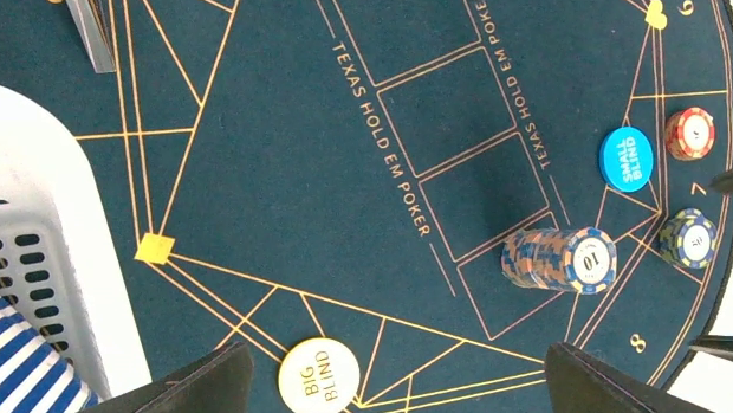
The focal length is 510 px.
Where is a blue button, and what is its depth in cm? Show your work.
Pixel: (627, 159)
Endpoints: (627, 127), (627, 192)
Size in pixels = 192 − 127 = 65 px
Real size ≈ 5.0 cm
Distance = focal length × real size ÷ size in pixels = 510 × 5.0 ÷ 65 = 39.2 cm
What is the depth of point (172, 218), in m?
0.29
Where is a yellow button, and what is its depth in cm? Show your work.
Pixel: (319, 376)
Endpoints: (277, 378), (358, 378)
Size in pixels = 358 − 277 = 81 px
Real size ≈ 5.1 cm
Distance = focal length × real size ÷ size in pixels = 510 × 5.1 ÷ 81 = 32.1 cm
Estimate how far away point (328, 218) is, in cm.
31.8
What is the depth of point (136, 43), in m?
0.28
